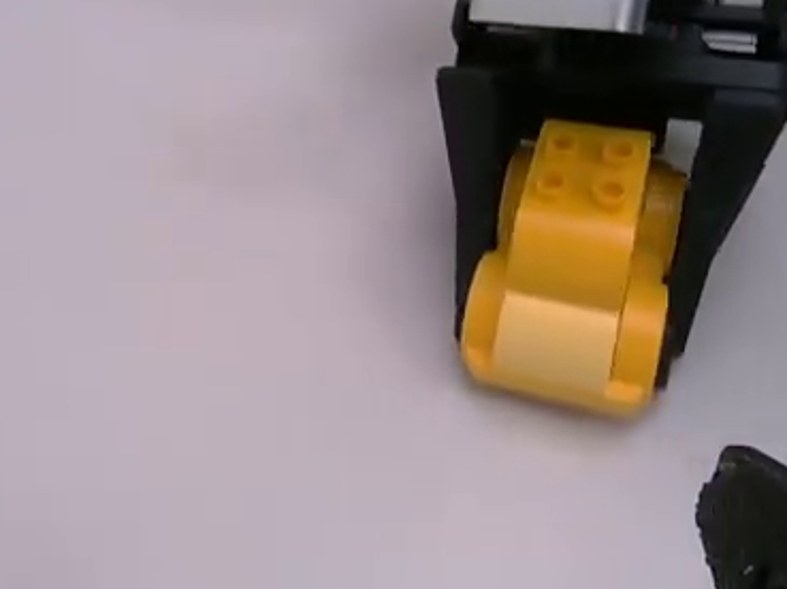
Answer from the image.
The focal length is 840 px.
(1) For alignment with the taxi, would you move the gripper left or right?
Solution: right
